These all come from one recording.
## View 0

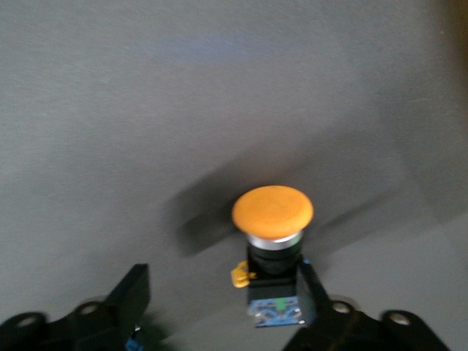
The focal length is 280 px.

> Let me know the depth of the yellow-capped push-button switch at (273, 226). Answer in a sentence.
The yellow-capped push-button switch at (273, 226) sits about 13.3 cm away.
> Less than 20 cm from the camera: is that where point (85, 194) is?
Yes
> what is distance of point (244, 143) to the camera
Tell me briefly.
About 14.7 cm.
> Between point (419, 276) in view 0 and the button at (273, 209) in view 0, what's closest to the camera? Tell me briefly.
Should be the button at (273, 209) in view 0.
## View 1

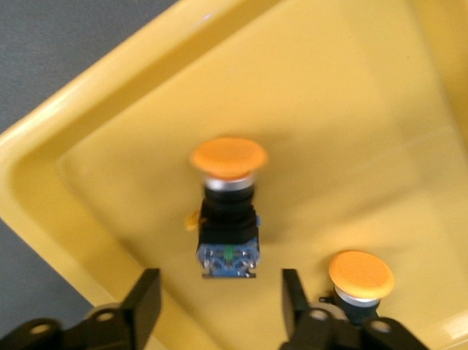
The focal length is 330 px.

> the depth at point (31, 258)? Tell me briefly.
About 22.9 cm.
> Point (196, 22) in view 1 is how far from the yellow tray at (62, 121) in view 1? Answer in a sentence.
They're about 8.2 cm apart.
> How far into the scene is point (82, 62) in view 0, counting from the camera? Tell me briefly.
Somewhere near 12.8 cm.
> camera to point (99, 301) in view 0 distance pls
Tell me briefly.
Around 11.5 cm.
